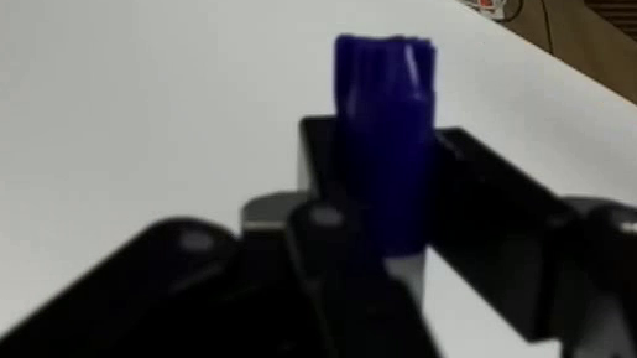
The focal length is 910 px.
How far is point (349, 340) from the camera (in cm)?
9.5
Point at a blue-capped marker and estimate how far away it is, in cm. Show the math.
Location: (384, 63)
Edge pixels: (338, 167), (429, 169)
Apparent span = √((429 − 338)² + (169 − 167)²) = 91 px
Real span ≈ 1.6 cm
Depth = focal length × real span / apparent span = 910 × 1.6 / 91 = 16.0 cm
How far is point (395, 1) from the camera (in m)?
0.537
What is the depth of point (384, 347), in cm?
9.3
